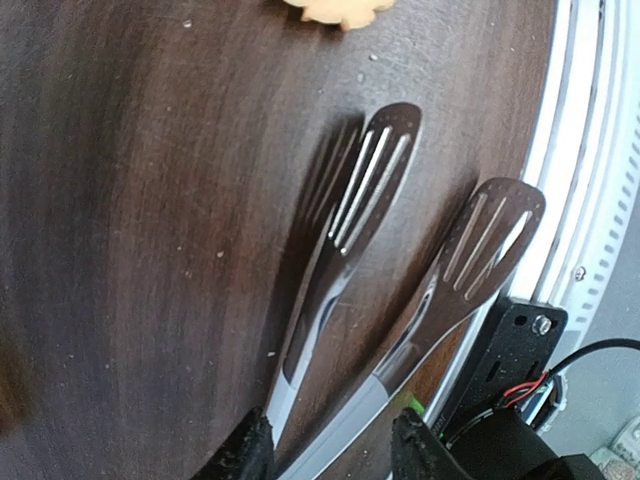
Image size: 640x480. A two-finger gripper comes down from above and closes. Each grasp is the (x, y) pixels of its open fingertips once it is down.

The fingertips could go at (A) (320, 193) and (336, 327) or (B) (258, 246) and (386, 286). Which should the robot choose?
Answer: B

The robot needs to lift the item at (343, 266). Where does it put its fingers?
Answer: [[277, 283], [351, 302]]

